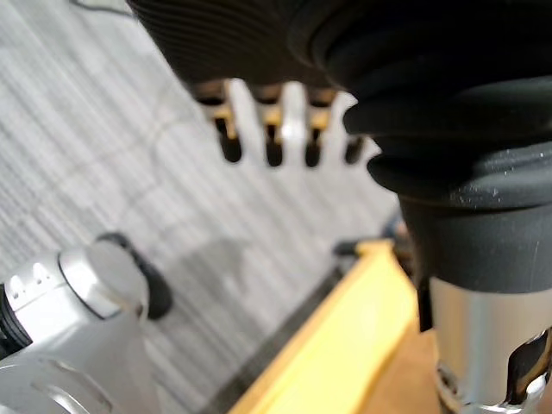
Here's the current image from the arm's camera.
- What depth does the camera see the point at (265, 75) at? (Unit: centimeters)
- 9.4 cm
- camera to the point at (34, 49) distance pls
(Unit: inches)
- 18.5 in
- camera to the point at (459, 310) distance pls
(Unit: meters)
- 0.083 m
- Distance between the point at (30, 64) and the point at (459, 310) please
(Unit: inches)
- 28.0 in
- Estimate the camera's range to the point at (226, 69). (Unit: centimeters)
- 9.1 cm
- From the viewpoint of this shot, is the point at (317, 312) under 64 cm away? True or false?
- true
